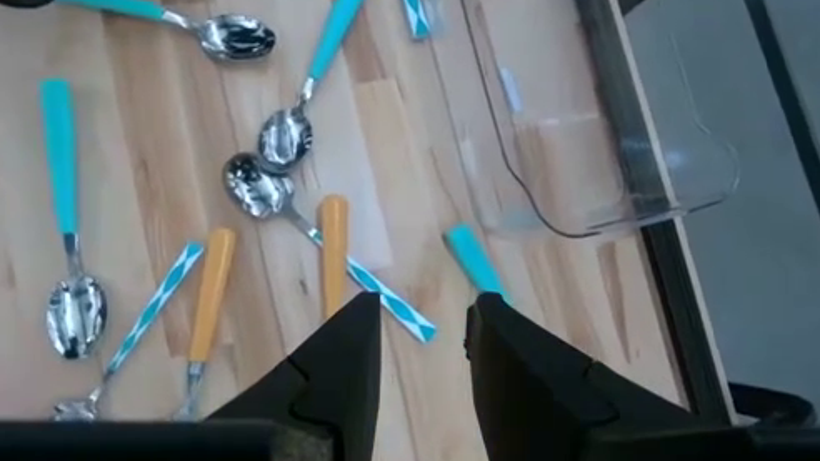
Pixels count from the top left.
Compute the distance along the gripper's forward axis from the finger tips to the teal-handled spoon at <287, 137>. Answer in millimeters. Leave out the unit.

307

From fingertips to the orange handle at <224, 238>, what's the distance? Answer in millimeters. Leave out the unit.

306

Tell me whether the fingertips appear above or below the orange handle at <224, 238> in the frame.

below

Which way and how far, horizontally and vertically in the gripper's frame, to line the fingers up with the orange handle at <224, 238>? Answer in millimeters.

119 to the left, then 91 down

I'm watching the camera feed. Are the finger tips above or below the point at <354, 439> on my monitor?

above

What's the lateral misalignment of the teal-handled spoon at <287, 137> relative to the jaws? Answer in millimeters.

75 to the left

